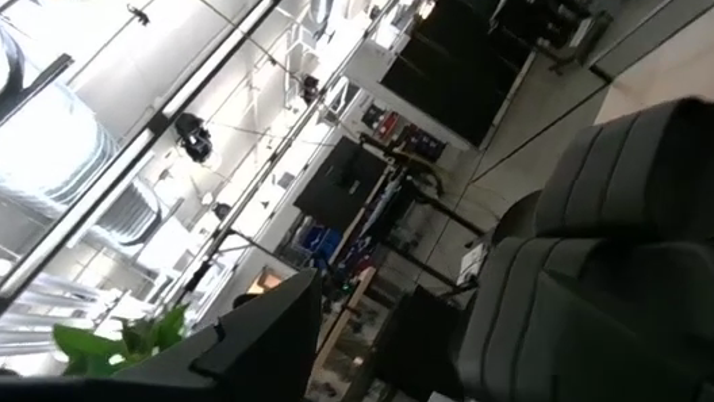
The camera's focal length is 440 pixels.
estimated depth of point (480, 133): 487 cm.
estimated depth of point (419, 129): 502 cm.
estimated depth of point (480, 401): 25 cm.
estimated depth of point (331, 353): 305 cm.
